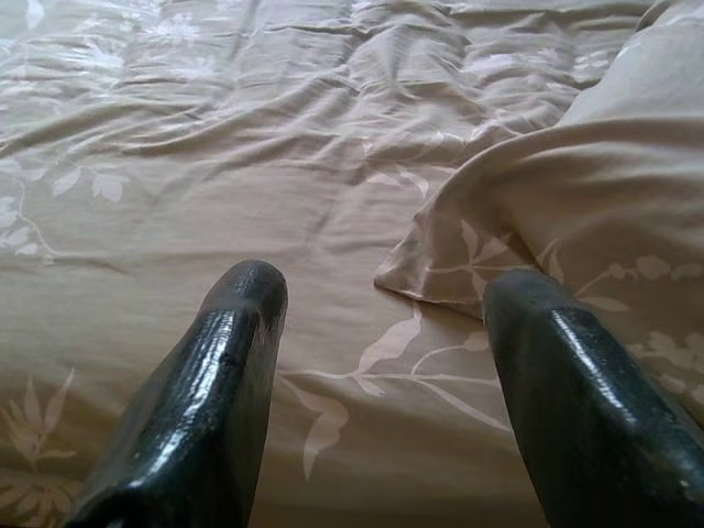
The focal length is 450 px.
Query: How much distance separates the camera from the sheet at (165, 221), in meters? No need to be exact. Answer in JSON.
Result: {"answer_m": 0.39}
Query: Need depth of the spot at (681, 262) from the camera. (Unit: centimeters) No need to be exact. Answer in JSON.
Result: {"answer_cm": 26}
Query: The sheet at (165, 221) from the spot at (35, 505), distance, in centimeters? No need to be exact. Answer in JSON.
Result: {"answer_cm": 26}
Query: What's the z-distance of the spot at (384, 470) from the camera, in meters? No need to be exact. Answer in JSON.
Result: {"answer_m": 0.30}
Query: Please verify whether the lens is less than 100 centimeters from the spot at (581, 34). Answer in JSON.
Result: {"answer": true}
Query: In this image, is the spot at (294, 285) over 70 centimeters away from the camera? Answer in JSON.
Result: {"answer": false}
